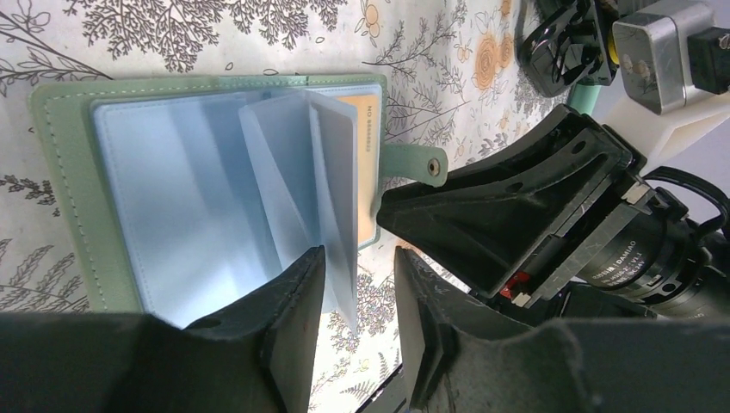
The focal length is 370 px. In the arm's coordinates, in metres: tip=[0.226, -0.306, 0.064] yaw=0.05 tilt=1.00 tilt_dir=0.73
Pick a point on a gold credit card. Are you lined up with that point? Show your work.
Gold credit card: pixel (366, 102)
Spot straight below the gripper: (347, 251)
Offset right in the picture ≈ 0.051 m
Offset up in the picture ≈ 0.059 m
Picture right, in the arm's axes = (cos(yaw), sin(yaw)) = (cos(0.05), sin(0.05)) = (0.999, 0.050)
Picture up, in the arm's axes = (-sin(yaw), cos(yaw)) = (-0.050, 0.999)
Move = offset right × picture right + offset up × picture up = 0.051 × (0.999, 0.050) + 0.059 × (-0.050, 0.999) = (0.048, 0.061) m
New position = tip + move = (0.226, -0.306) + (0.048, 0.061) = (0.274, -0.245) m
Length of the move = √(0.048² + 0.061²) = 0.078 m
Lined up (within 0.02 m)? 0.078 ≥ 0.02, so no
